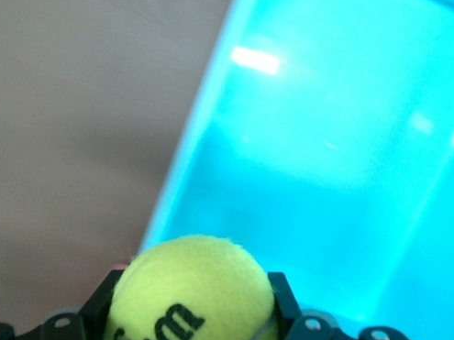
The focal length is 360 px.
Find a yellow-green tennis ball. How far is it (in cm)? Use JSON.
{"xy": [191, 313], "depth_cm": 11.8}
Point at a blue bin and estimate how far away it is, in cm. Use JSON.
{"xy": [346, 148], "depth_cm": 31.9}
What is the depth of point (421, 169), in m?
0.326
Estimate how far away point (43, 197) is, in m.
0.311
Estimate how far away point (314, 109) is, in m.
0.311
